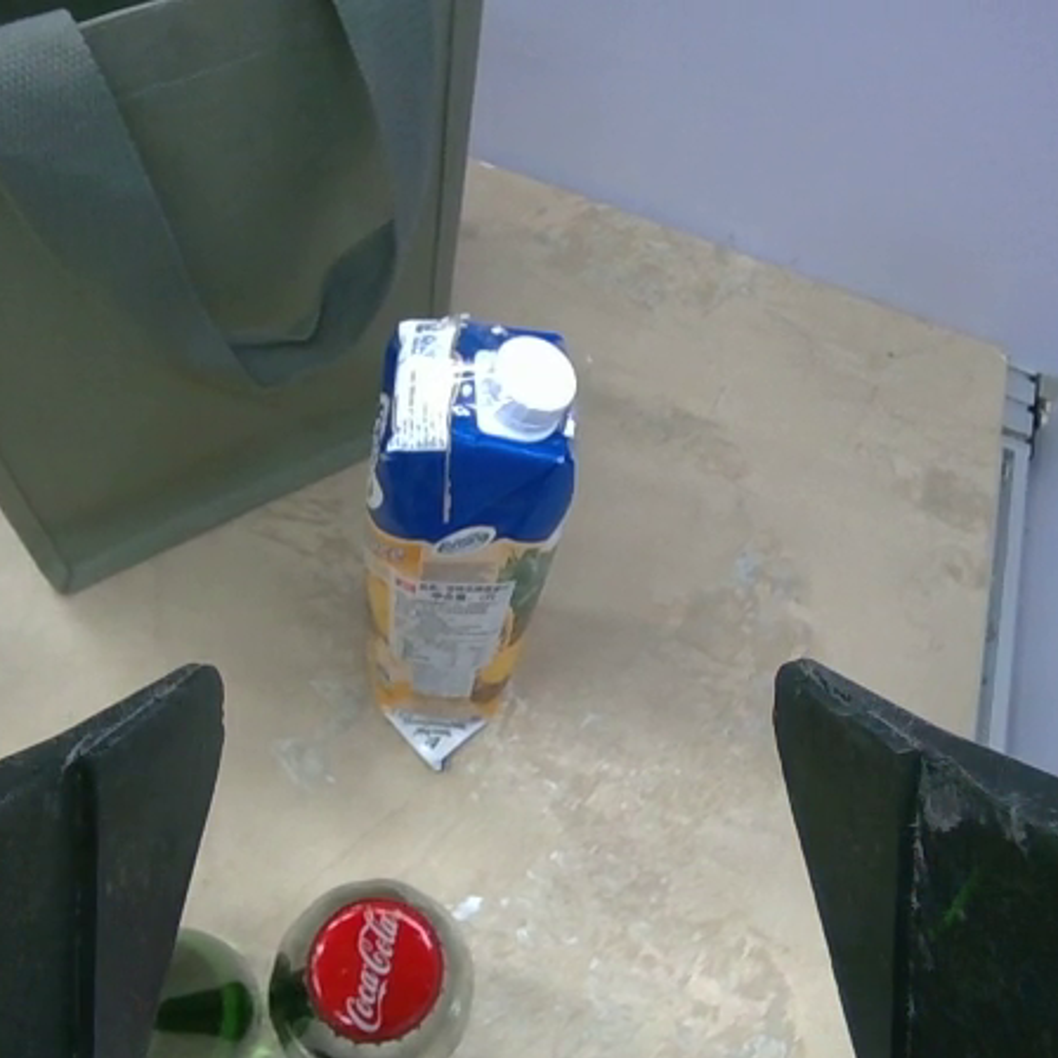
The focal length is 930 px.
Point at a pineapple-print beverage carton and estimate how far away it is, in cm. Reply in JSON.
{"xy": [471, 478], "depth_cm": 30.5}
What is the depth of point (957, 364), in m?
0.665
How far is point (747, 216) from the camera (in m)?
0.661
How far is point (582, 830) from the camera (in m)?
0.482
